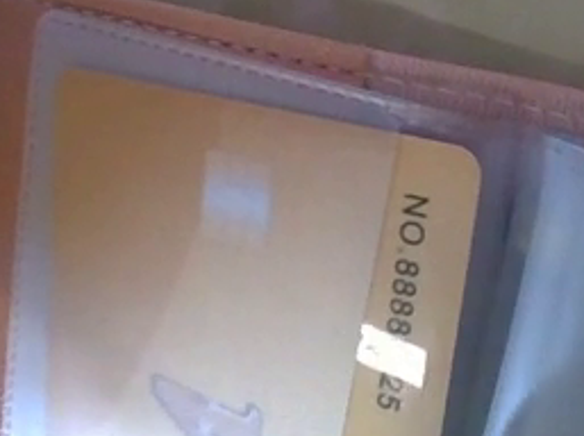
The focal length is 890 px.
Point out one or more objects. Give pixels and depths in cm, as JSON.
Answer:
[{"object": "orange-tan card", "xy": [235, 319], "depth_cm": 11.4}]

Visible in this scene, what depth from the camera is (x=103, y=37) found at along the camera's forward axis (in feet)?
0.380

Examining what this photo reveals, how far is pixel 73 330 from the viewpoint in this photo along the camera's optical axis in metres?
0.128

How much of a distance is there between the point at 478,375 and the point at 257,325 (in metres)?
0.028

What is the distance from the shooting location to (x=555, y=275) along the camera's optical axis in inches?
3.71

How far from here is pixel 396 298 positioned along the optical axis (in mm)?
103

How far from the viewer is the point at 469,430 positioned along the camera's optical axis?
0.104 meters

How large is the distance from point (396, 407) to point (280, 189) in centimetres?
2.9

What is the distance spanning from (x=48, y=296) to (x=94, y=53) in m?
0.035

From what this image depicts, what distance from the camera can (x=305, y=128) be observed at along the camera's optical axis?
104 millimetres

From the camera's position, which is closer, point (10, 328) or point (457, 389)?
point (457, 389)

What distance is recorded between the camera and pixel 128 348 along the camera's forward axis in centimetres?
12.3

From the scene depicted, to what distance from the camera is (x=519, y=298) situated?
0.319ft

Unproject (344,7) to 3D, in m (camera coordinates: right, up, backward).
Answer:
(0.006, 0.024, -0.101)

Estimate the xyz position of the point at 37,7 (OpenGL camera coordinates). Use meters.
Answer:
(-0.033, 0.028, -0.120)

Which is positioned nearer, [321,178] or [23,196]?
[321,178]

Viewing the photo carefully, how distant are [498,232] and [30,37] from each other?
6.8 cm

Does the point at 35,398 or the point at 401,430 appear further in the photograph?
the point at 35,398
